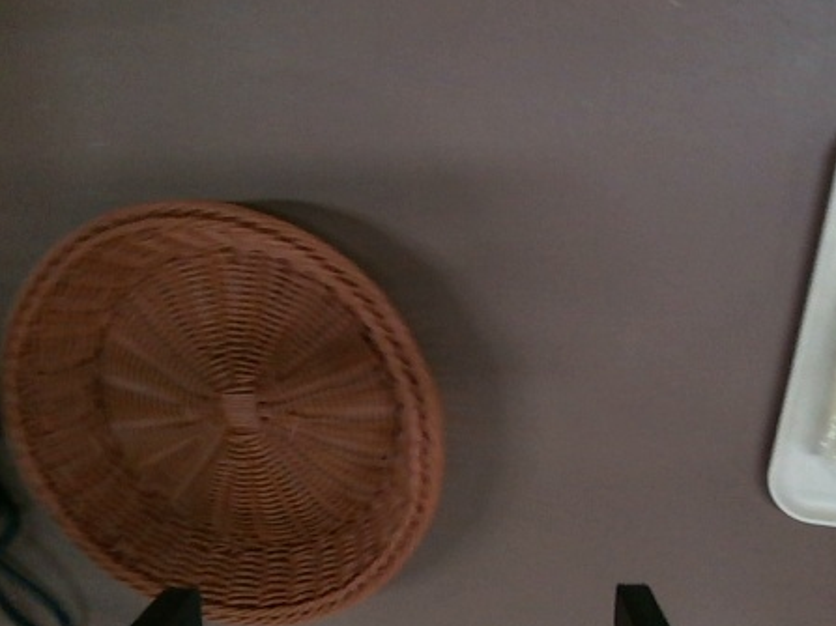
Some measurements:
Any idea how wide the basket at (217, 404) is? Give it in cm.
28.8
